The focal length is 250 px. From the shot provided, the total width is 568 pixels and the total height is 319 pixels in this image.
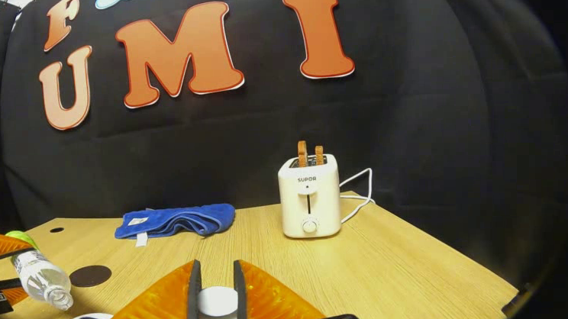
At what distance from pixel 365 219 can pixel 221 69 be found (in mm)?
550

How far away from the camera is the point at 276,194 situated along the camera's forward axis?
2.267ft

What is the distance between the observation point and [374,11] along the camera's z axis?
0.56 m

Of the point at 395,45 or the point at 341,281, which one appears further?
the point at 395,45

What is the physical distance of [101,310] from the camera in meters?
0.22

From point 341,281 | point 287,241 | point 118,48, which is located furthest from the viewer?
point 118,48

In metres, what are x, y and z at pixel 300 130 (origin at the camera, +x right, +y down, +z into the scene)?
(0.045, -0.086, 0.641)

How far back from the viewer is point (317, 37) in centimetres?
57.4

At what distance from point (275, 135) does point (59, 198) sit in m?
0.82

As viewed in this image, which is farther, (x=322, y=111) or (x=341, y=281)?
(x=322, y=111)

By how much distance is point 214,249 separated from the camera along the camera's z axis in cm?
47.0

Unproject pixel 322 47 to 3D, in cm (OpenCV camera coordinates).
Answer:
(12.1, -32.6, 57.9)

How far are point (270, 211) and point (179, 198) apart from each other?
10.81 inches

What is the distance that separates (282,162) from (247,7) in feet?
1.67

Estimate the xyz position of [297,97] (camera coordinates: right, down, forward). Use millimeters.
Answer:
(41, -181, 618)

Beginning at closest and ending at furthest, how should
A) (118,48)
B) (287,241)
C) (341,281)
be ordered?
(341,281)
(287,241)
(118,48)

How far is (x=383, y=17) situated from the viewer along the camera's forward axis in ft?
1.83

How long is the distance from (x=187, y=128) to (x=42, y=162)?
63.1 centimetres

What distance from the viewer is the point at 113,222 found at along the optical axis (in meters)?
0.63

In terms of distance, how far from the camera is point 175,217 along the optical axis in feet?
1.86

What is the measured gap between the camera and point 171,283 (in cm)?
10.6

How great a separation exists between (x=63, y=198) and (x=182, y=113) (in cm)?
60.2

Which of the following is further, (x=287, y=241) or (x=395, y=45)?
(x=395, y=45)
